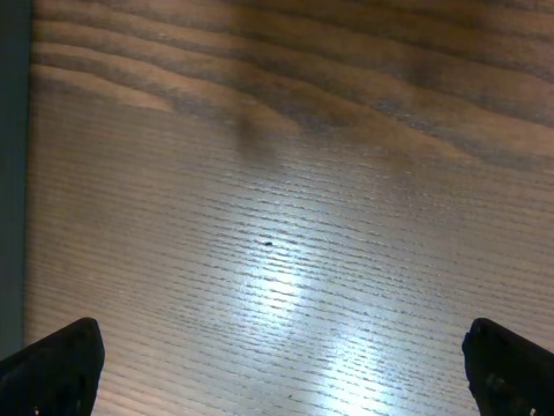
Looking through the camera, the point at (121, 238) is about 19.3 centimetres away.
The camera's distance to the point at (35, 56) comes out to 17.7 centimetres.
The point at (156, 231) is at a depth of 18.9 centimetres.
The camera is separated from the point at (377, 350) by 18.5 centimetres.
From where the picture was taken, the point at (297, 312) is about 18.7 centimetres away.
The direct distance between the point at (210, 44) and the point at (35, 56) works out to 8.7 centimetres.
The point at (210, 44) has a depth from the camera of 16.3 centimetres.
